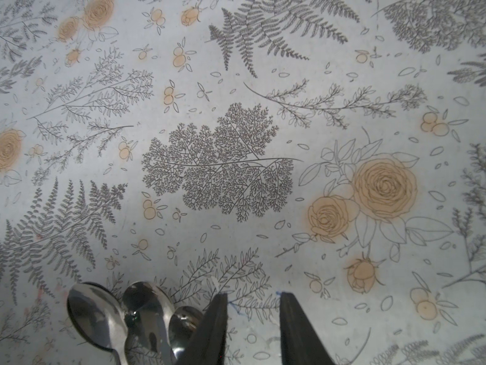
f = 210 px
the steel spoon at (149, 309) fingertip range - 9.1 centimeters
